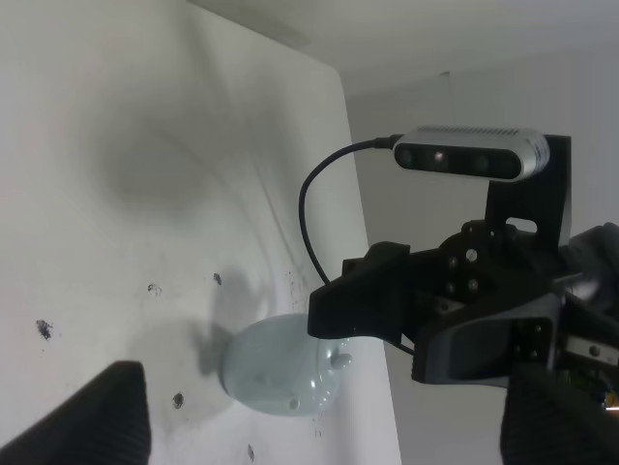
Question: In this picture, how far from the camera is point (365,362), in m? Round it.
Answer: 0.67 metres, roughly.

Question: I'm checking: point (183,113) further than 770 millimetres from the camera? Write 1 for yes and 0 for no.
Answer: 0

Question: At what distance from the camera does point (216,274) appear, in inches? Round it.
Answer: 16 inches.

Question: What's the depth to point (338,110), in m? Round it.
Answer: Point (338,110) sits about 0.72 metres away.

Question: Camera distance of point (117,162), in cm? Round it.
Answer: Maybe 33 centimetres.

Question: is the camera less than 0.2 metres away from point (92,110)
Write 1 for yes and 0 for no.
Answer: 0

